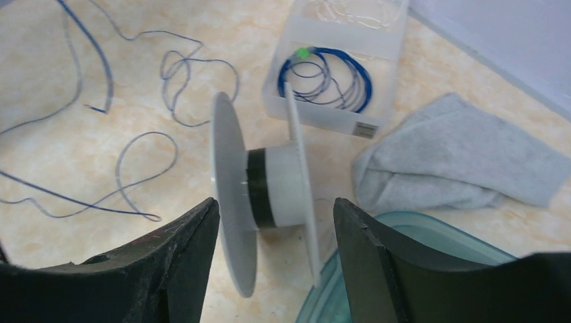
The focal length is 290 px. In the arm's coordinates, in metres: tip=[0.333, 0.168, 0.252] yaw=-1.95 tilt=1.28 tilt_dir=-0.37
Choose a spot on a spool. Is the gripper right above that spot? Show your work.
Spool: at (260, 176)
Where the gripper would land: (285, 254)
Offset right in the picture ≈ -0.020 m
Offset up in the picture ≈ 0.052 m
Picture right, in the arm's axes = (cos(yaw), sin(yaw)) = (cos(-1.95), sin(-1.95)) = (-0.370, -0.929)
Picture up, in the arm's axes = (-sin(yaw), cos(yaw)) = (0.929, -0.370)
Move = offset right × picture right + offset up × picture up = -0.020 × (-0.370, -0.929) + 0.052 × (0.929, -0.370) = (0.056, -0.001) m
Goal = tip + move = (0.333, 0.168) + (0.056, -0.001) = (0.389, 0.167) m
Length of the move = √(0.056² + (-0.001)²) = 0.056 m
Lined up (within 0.02 m)? 0.056 ≥ 0.02, so no
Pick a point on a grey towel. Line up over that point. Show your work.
Grey towel: at (458, 159)
Where the gripper would land: (285, 254)
Offset right in the picture ≈ 0.211 m
Offset up in the picture ≈ 0.106 m
Picture right, in the arm's axes = (cos(yaw), sin(yaw)) = (cos(-1.95), sin(-1.95)) = (-0.370, -0.929)
Picture up, in the arm's axes = (-sin(yaw), cos(yaw)) = (0.929, -0.370)
Move = offset right × picture right + offset up × picture up = 0.211 × (-0.370, -0.929) + 0.106 × (0.929, -0.370) = (0.020, -0.235) m
Goal = tip + move = (0.333, 0.168) + (0.020, -0.235) = (0.353, -0.067) m
Length of the move = √(0.020² + (-0.235)²) = 0.236 m
Lined up before moving (within 0.02 m)? 0.236 ≥ 0.02, so no
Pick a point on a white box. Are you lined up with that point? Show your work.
White box: at (341, 33)
Where the gripper would land: (285, 254)
Offset right in the picture ≈ 0.085 m
Offset up in the picture ≈ 0.324 m
Picture right, in the arm's axes = (cos(yaw), sin(yaw)) = (cos(-1.95), sin(-1.95)) = (-0.370, -0.929)
Picture up, in the arm's axes = (-sin(yaw), cos(yaw)) = (0.929, -0.370)
Move = offset right × picture right + offset up × picture up = 0.085 × (-0.370, -0.929) + 0.324 × (0.929, -0.370) = (0.270, -0.199) m
Goal = tip + move = (0.333, 0.168) + (0.270, -0.199) = (0.603, -0.031) m
Length of the move = √(0.270² + (-0.199)²) = 0.335 m
Lined up (within 0.02 m)? 0.335 ≥ 0.02, so no
